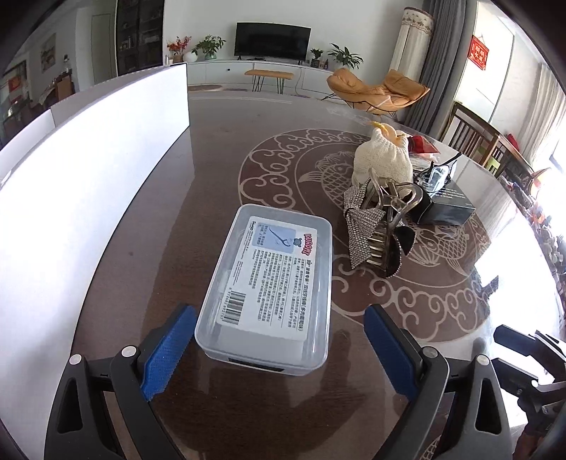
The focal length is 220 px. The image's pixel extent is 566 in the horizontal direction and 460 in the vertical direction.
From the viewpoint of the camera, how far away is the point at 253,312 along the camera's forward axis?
0.089 m

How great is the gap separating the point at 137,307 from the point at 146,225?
68 millimetres

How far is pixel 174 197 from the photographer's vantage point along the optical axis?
17.0 cm

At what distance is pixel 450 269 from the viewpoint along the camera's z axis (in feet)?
0.526

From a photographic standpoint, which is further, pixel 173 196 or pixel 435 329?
pixel 173 196

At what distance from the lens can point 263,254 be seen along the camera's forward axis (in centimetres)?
10.6

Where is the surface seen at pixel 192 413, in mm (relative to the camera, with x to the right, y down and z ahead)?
(-43, 86, 81)

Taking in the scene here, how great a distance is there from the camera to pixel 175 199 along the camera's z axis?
170 mm

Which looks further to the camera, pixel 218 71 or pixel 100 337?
pixel 218 71

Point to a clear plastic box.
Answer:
(272,283)

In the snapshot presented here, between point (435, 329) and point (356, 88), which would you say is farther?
point (356, 88)

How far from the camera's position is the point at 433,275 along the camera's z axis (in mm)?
153

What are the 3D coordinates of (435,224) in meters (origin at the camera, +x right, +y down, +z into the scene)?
(0.175, -0.024, 0.194)

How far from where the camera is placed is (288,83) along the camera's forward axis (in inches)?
79.68

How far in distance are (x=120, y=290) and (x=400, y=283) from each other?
198 mm

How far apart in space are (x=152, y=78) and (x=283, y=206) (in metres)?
0.185

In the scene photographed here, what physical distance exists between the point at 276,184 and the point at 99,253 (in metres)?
0.163

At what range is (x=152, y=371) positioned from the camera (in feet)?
0.197

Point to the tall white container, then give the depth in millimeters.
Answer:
(106, 159), 116 millimeters
